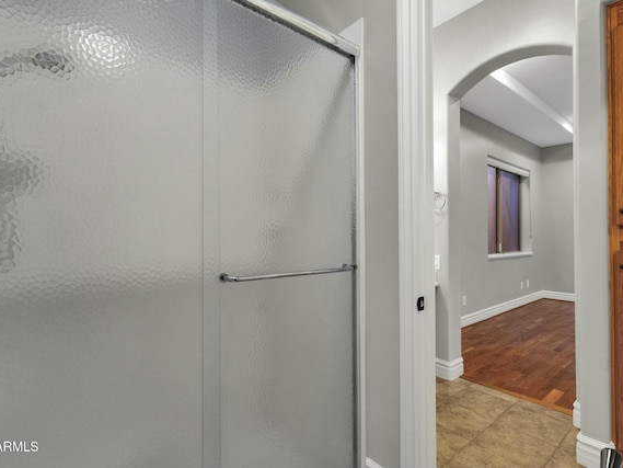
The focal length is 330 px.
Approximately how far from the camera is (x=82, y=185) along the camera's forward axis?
0.89 meters

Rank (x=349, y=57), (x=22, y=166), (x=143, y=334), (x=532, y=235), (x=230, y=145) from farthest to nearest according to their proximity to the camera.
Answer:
(x=532, y=235) > (x=349, y=57) > (x=230, y=145) > (x=143, y=334) > (x=22, y=166)

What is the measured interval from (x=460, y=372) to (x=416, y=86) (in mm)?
2262

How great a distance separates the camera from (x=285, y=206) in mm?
1309

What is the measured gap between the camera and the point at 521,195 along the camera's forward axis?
18.1 ft

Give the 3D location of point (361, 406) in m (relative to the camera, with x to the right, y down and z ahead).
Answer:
(0.23, 0.77, 1.47)

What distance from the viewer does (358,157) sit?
1498mm

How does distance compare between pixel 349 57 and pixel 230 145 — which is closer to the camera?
pixel 230 145

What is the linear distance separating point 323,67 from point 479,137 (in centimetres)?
360

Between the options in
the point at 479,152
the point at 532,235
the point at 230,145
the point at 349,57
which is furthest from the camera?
the point at 532,235

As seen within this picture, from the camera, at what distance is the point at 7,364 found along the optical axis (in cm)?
79

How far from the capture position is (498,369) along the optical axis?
2680 millimetres

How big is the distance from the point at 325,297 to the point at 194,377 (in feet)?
1.98

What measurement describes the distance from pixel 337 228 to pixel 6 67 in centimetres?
117

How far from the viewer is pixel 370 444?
1.44m

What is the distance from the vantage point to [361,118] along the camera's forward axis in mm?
1488

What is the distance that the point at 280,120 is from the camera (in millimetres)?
1302

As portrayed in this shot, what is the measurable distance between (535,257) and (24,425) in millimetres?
6540

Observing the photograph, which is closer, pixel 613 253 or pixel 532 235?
pixel 613 253

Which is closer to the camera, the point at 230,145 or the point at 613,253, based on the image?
the point at 230,145

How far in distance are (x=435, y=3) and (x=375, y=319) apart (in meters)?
2.47

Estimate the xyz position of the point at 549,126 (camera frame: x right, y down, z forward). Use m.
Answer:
(3.38, -1.53, 4.65)

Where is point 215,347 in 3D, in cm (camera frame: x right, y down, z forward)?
(-33, 39, 112)
